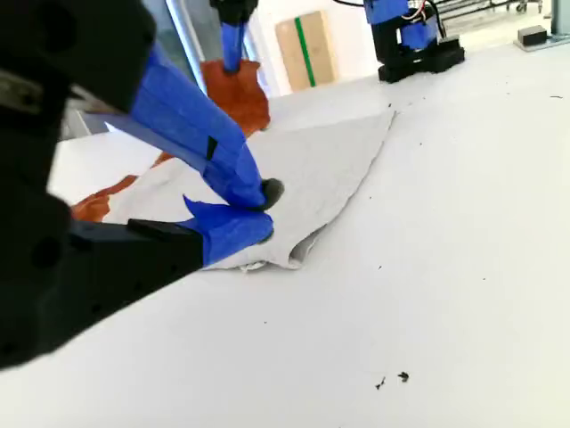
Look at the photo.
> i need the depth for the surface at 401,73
58.2 cm.
